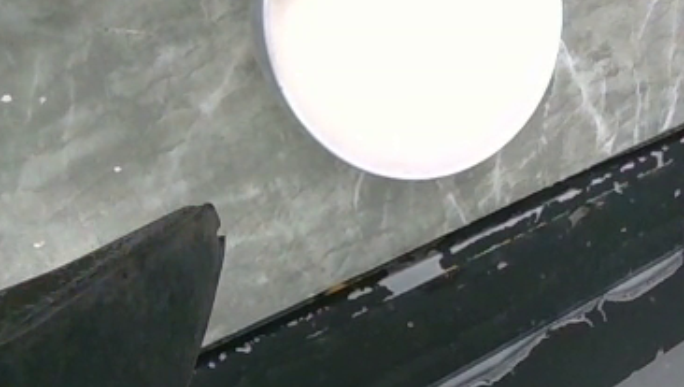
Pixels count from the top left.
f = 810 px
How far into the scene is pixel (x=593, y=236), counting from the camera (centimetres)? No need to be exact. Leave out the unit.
41
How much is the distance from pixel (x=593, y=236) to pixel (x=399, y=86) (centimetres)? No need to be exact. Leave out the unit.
16
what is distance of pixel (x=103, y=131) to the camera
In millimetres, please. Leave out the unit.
316
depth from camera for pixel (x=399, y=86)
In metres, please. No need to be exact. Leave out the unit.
0.32
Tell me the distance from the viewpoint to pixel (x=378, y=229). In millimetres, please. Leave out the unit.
365
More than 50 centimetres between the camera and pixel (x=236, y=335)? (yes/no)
No
